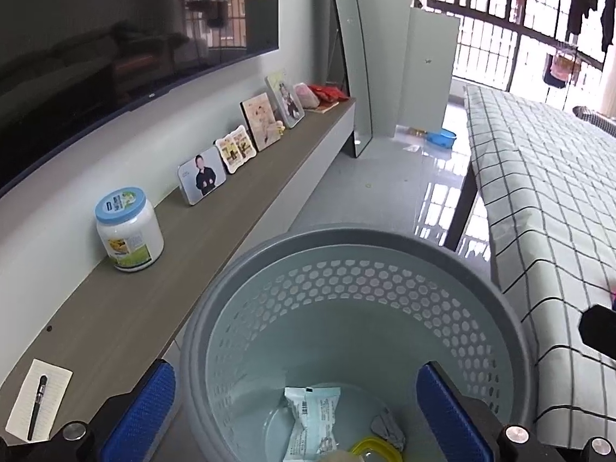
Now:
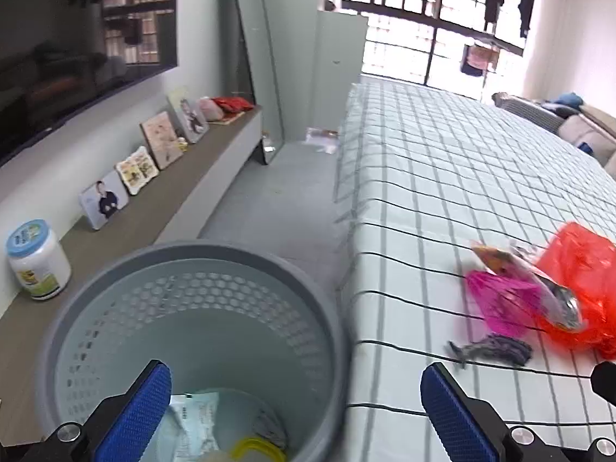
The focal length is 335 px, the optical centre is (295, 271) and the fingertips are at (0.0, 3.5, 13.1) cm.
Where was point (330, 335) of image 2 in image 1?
[515, 337]
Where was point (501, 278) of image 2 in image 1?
out of view
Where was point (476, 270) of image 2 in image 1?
out of view
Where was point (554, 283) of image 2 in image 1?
out of view
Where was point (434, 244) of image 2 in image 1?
[586, 259]
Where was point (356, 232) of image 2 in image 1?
[526, 238]
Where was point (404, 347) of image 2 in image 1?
[586, 354]
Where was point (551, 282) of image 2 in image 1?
out of view
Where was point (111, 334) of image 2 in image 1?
[255, 318]
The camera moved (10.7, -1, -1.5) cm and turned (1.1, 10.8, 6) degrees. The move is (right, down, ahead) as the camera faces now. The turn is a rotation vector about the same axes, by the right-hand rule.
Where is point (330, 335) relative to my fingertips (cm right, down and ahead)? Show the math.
In image 1: (515, 337)
Lens distortion: too large to triangulate
Depth by eye: about 26.4 cm
Right of the camera = (x - centre x) * depth / focal length = (330 - 295) * 26.4 / 335 = 2.8 cm
Down from the camera = (y - centre y) * depth / focal length = (335 - 271) * 26.4 / 335 = 5.0 cm
Offset = (right, down, depth) - fingertips = (2.8, 5.0, 26.4) - (0.0, 3.5, 13.1) = (2.8, 1.5, 13.3) cm
Between the fingers? no
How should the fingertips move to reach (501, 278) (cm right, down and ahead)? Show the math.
In image 1: out of view, so can't triangulate
Depth by eye: about 24.1 cm
Right of the camera: about 17.2 cm
Down from the camera: about 0.6 cm
Offset = (right, down, depth) - fingertips = (17.2, 0.6, 24.1) - (0.0, 3.5, 13.1) = (17.2, -2.9, 11.0) cm
Between the fingers? no
